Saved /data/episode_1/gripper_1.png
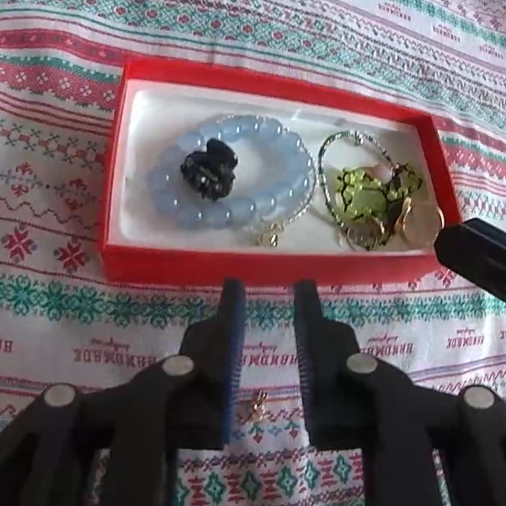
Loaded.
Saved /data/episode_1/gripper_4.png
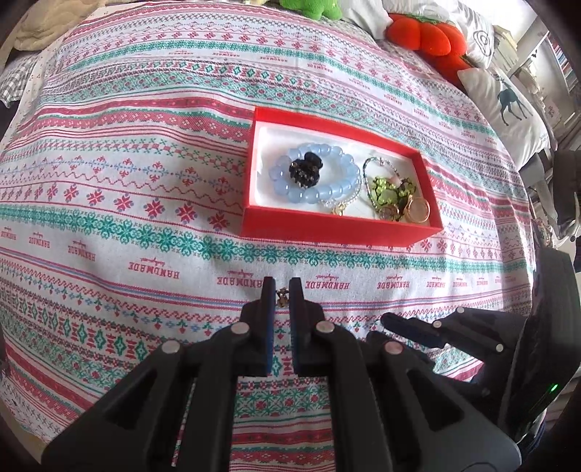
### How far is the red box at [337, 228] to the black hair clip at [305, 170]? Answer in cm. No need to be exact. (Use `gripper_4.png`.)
About 5 centimeters

